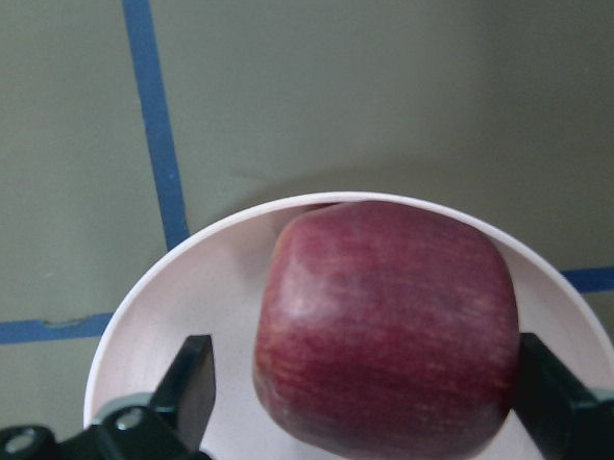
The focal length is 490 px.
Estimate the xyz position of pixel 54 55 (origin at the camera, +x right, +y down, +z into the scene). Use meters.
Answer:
(-0.092, -0.063, 0.180)

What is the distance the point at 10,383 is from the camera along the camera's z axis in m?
0.214

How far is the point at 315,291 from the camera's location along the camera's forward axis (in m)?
0.126

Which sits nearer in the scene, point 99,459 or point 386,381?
point 99,459

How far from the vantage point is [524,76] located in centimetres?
16.7

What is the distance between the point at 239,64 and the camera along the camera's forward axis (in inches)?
6.87

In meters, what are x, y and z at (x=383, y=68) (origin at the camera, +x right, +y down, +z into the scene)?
(0.027, -0.057, 0.171)

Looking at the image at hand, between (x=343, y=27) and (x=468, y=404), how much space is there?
0.127 metres

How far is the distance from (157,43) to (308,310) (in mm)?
114

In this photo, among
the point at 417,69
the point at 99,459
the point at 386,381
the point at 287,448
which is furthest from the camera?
the point at 287,448

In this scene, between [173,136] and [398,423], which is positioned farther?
[173,136]

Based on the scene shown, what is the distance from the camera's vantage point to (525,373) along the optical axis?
129mm

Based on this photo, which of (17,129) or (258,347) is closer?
(258,347)

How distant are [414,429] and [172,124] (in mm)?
132

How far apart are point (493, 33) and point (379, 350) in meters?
0.116

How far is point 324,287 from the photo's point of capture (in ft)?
0.414

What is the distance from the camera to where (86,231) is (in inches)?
7.67

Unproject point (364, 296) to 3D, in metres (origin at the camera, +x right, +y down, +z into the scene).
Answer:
(0.015, 0.017, 0.125)

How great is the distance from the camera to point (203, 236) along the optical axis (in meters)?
0.158

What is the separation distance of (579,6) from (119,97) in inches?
6.45

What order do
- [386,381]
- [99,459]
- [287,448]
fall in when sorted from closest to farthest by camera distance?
[99,459]
[386,381]
[287,448]

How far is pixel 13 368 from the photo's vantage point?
0.697 ft

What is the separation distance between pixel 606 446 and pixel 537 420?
37mm
